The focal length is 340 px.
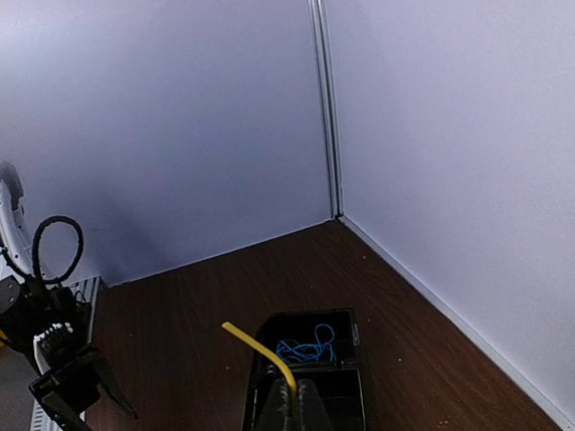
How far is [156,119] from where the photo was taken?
2.444ft

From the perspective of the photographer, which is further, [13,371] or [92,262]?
[92,262]

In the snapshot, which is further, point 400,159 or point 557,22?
point 400,159

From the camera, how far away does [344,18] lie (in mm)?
690

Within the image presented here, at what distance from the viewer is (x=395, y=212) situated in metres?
0.752

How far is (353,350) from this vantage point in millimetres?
487

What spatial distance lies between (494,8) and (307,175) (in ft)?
2.218

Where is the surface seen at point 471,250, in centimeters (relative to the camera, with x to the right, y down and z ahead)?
(32.4, 6.2, 53.8)

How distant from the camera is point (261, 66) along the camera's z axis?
783 millimetres

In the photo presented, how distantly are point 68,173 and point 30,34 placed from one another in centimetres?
35.3

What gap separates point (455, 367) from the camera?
19.47 inches

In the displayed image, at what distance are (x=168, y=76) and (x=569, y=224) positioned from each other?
815mm

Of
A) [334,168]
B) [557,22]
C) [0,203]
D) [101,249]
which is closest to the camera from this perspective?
[557,22]

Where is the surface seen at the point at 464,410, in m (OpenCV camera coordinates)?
(0.275, 0.303, 0.420)

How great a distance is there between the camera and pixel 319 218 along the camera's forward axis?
103.5 cm

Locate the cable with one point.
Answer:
(257, 347)

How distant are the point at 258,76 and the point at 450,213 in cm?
54.6

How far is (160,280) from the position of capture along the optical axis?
0.817 m
